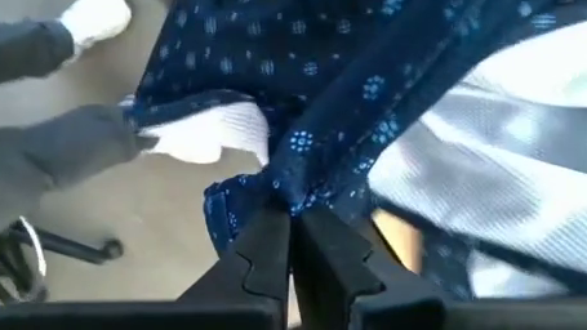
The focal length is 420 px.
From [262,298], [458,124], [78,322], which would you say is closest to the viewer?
[78,322]

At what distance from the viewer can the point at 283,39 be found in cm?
15.8

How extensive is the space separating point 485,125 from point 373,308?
0.137 metres

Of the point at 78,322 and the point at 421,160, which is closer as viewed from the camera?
the point at 78,322

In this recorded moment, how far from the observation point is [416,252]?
206 mm

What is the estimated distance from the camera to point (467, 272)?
7.78 inches

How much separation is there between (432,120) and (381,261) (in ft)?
0.390

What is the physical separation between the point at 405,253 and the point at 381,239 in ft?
0.042

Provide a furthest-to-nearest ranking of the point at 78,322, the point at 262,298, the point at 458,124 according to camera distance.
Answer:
the point at 458,124 → the point at 262,298 → the point at 78,322

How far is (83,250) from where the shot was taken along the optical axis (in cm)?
121.1

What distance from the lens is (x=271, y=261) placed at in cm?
7.1

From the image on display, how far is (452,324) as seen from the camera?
1.49 inches

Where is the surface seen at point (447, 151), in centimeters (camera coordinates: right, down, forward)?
(6.3, -0.6, 18.0)

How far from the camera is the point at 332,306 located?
2.79 inches

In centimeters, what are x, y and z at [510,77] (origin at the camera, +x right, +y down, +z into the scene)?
(7.8, -3.2, 15.9)

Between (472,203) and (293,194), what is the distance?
4.11 inches

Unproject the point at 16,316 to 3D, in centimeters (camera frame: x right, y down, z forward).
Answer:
(-2.3, 1.3, 3.3)

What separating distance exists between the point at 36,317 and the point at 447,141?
16.9 centimetres

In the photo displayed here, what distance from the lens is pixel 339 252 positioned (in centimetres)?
7.5

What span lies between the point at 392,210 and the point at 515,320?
159 mm

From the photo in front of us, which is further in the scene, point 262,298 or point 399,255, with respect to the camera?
point 399,255

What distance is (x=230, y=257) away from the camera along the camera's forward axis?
72 millimetres

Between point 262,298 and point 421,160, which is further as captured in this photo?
point 421,160
